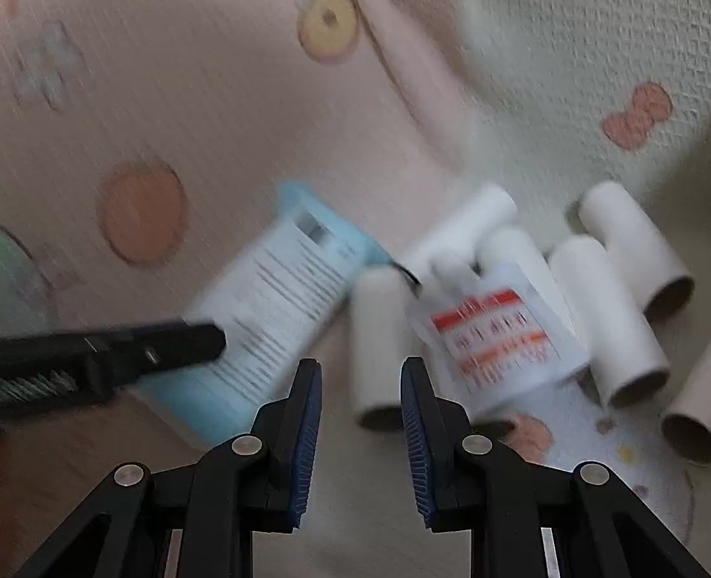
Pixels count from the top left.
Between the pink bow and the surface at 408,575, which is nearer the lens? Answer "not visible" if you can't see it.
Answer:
surface at 408,575
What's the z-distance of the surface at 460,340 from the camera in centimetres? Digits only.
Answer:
17.8
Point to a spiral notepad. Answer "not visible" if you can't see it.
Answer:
not visible
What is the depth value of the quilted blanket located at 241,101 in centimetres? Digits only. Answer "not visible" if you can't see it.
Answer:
26.6
